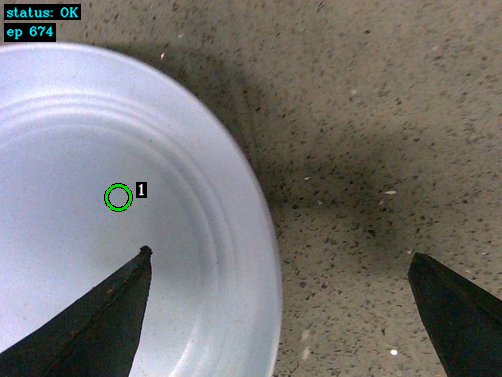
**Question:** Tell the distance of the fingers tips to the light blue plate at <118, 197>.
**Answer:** approx. 8.9 cm

